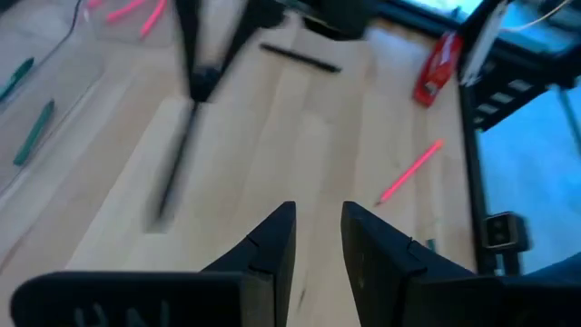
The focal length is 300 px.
Input: The bright pink thin pencil at pixel (x=438, y=143), relative to the gripper: left side or right side?
Output: Horizontally, the bright pink thin pencil at pixel (x=438, y=143) is offset from the gripper to the right.
Input: How much reach is still needed along the approach axis to get level with the bright pink thin pencil at pixel (x=438, y=143)?
Output: The along-axis distance from the fingertips to the bright pink thin pencil at pixel (x=438, y=143) works out to 14.6 inches.
